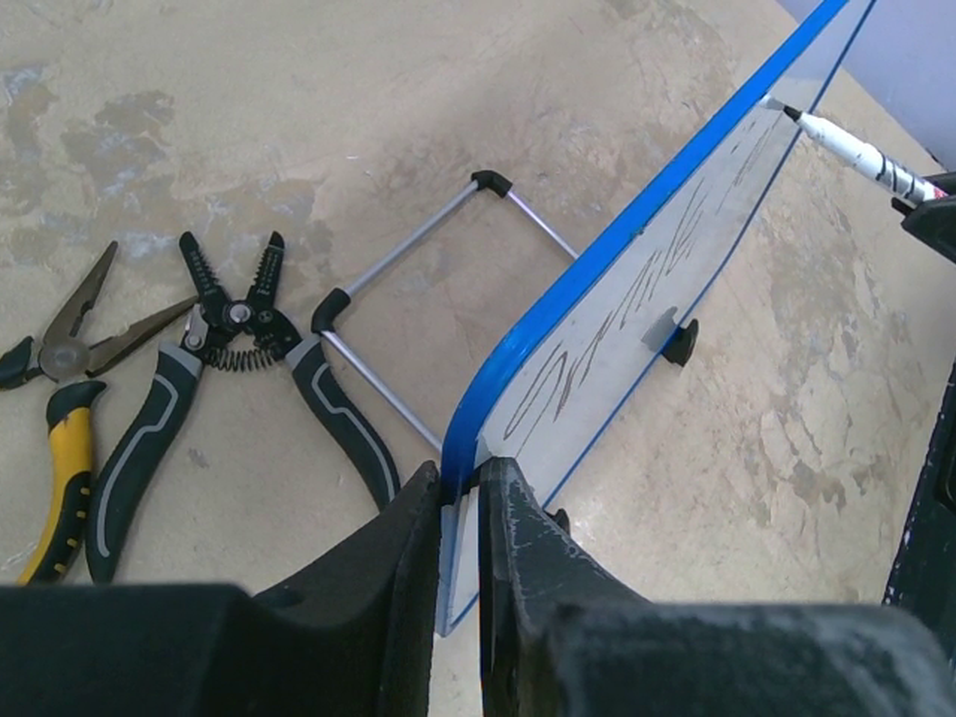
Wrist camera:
Is the yellow-handled pliers at a distance of less than 400 millimetres from the tips of the gripper fingers? (yes/no) Answer: yes
How much lateral travel brings the tool tip in line with the marker? Tell me briefly. Answer: Something like 138 millimetres right.
How far must the end effector move forward until its tips are level with the marker? Tell me briefly. Answer: I'd say 133 millimetres.
